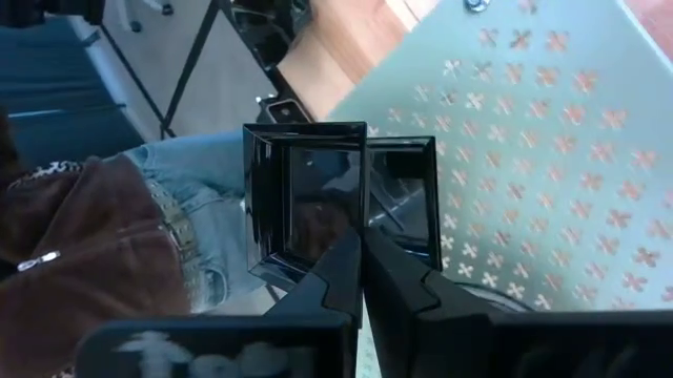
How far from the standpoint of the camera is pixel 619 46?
0.105m

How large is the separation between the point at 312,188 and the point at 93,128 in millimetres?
2682

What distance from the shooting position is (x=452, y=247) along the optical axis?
0.538 ft

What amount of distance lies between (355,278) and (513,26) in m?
0.107

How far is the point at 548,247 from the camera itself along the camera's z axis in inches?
5.41

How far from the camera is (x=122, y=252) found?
0.459 m

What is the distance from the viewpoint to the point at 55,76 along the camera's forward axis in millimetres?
2257

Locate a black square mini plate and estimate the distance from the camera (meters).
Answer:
[305,200], 0.145 meters

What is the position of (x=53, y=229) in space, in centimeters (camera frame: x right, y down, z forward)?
(-37.6, 5.7, 45.1)

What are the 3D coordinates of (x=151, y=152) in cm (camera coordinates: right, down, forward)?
(-33.7, -6.3, 62.7)

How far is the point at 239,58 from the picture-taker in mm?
1584

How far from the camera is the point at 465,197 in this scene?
0.152m

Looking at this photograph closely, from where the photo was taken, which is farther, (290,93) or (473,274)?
(290,93)

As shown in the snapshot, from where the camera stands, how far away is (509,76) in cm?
12.6

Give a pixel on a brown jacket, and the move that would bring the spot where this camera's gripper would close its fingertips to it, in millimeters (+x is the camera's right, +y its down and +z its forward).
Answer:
(95, 242), offset (-333, 56, 346)

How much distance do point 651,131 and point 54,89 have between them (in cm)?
293.9

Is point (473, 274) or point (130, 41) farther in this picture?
point (130, 41)

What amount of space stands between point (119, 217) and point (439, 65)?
509 millimetres
